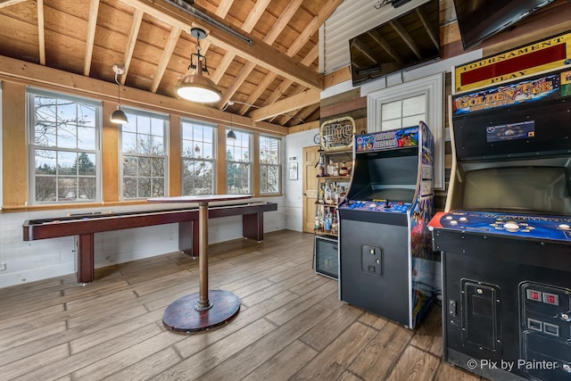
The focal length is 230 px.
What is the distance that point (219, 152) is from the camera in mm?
4922

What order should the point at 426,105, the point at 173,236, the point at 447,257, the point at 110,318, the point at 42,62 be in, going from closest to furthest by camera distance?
the point at 447,257, the point at 110,318, the point at 426,105, the point at 42,62, the point at 173,236

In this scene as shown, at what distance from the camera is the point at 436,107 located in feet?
8.10

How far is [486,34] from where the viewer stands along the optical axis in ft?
6.73

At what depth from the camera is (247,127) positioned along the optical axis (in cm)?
534

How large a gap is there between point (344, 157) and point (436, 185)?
1.18 meters

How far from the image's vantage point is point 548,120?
1.44 m

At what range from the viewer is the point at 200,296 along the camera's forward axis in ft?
7.47

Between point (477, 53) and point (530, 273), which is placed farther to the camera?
point (477, 53)

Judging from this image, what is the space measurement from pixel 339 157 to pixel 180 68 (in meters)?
3.02

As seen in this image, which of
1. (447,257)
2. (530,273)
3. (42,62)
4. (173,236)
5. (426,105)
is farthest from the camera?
(173,236)

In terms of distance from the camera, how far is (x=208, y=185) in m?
4.83

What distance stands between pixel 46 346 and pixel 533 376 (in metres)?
3.28

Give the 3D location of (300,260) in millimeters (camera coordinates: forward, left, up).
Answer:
(3672, -235, -1124)

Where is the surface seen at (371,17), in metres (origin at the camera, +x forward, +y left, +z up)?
(2.91, -1.09, 2.19)

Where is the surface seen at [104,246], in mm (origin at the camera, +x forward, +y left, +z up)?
(3502, 2749, -855)

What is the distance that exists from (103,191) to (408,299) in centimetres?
427

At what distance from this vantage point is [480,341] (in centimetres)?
145

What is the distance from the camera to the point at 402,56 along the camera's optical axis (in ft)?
8.70

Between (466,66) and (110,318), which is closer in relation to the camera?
(466,66)

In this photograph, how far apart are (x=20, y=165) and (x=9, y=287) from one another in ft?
4.99

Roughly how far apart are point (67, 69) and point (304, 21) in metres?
3.51
